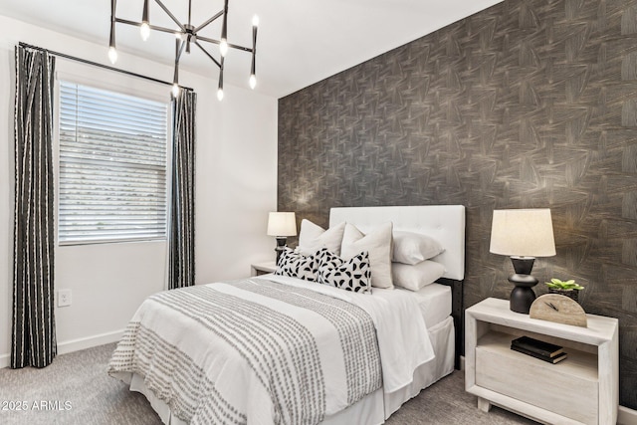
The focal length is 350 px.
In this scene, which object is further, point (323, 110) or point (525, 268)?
point (323, 110)

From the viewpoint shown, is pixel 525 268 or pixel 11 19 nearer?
pixel 525 268

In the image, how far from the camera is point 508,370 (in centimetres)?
202

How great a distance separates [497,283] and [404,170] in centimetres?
116

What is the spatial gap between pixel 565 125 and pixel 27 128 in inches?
149

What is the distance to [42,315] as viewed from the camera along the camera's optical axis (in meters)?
2.73

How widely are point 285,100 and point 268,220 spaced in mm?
1493

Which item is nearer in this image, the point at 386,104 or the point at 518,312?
the point at 518,312

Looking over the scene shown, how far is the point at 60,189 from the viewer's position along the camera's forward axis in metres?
2.93

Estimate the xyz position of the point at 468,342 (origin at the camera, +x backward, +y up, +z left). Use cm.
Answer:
(-216, -79, -91)

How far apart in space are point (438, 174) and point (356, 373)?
1717mm

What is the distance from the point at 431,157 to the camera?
2889mm

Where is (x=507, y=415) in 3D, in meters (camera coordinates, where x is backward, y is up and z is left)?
(-2.05, -1.18, -1.09)

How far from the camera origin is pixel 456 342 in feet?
8.73

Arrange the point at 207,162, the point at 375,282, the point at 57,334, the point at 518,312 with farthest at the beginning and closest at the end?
1. the point at 207,162
2. the point at 57,334
3. the point at 375,282
4. the point at 518,312

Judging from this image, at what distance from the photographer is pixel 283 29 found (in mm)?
2842

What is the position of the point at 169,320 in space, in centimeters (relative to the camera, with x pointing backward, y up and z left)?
(-193, -59, 81)

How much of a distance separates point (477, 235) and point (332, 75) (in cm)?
221

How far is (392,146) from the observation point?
317 centimetres

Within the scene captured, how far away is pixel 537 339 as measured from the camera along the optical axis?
2203mm

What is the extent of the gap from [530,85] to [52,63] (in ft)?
11.7

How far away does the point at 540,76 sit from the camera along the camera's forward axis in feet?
7.56

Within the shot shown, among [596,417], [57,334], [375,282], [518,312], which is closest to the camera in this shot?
[596,417]
